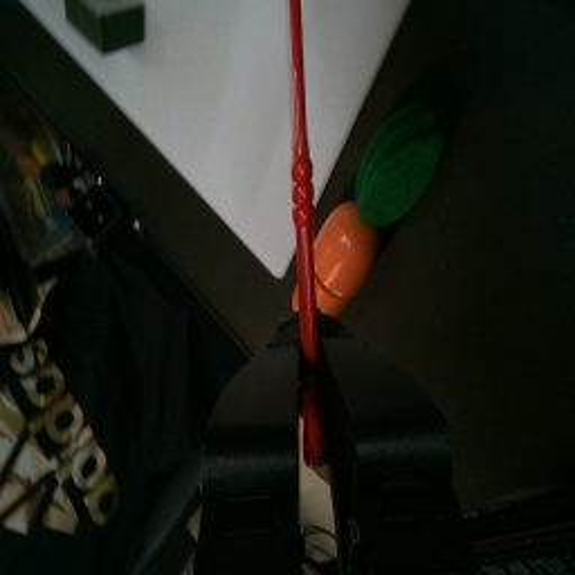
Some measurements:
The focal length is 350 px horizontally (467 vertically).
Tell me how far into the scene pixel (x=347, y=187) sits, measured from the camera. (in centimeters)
22.1
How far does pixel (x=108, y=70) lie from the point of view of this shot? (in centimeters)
30.2
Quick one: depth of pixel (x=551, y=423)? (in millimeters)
208
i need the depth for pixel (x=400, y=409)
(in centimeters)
7.6
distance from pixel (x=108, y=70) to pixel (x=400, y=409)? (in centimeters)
33.1
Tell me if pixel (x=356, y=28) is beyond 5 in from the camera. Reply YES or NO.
YES
